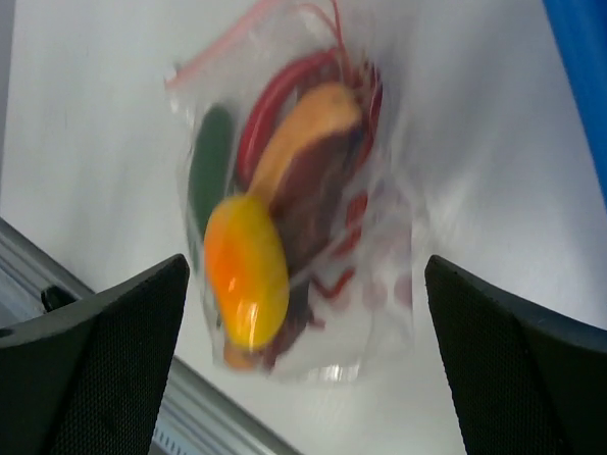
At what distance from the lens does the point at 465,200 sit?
1.098 ft

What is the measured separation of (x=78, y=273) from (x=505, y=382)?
2.041ft

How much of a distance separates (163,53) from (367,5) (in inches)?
9.39

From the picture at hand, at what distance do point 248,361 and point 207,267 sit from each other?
0.309ft

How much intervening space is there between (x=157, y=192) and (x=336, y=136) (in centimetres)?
26.6

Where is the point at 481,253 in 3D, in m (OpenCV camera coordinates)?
(0.150, 0.022, 0.335)

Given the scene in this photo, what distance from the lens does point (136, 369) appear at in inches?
4.25

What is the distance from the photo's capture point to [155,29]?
1.472 ft

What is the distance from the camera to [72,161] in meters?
0.549

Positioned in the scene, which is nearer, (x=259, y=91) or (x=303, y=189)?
(x=303, y=189)

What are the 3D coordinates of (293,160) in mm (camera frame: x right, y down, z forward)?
(-8, -55, 329)

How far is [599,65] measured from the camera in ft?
0.846

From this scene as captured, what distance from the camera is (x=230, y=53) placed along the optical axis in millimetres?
412

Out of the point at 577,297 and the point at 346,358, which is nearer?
the point at 577,297

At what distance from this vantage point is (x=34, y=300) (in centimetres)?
63.2

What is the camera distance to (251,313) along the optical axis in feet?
1.000

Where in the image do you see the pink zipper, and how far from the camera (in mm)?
(231, 37), 408 mm

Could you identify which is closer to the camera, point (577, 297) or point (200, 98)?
point (577, 297)

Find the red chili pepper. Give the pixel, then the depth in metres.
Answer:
(281,86), 0.374 metres
